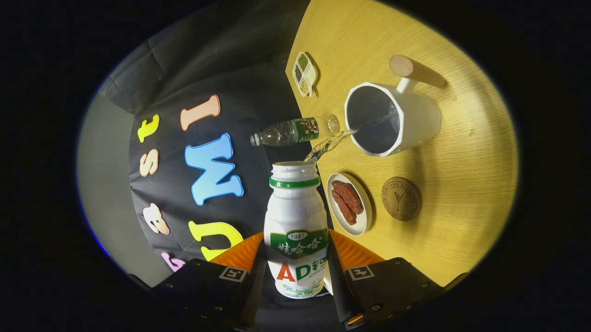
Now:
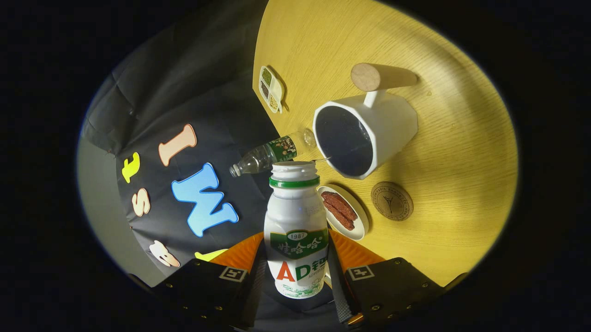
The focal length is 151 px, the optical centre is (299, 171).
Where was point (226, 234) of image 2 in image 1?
[226, 206]
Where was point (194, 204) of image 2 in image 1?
[202, 171]
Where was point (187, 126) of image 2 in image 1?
[214, 97]
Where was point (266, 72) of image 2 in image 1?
[303, 57]
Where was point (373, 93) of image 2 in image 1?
[406, 80]
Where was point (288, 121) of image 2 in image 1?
[316, 105]
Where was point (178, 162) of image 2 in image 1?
[197, 129]
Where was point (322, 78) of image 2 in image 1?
[359, 69]
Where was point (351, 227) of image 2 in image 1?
[353, 221]
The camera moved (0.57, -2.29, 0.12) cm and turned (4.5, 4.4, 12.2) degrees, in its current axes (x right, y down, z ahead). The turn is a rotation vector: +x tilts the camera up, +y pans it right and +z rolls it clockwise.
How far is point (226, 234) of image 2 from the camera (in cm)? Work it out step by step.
Match in image 1: (226, 206)
Lens distortion: too large to triangulate
Depth ≈ 58.8 cm
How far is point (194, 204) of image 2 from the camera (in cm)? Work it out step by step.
Match in image 1: (202, 171)
Lens distortion: too large to triangulate
Depth ≈ 58.9 cm
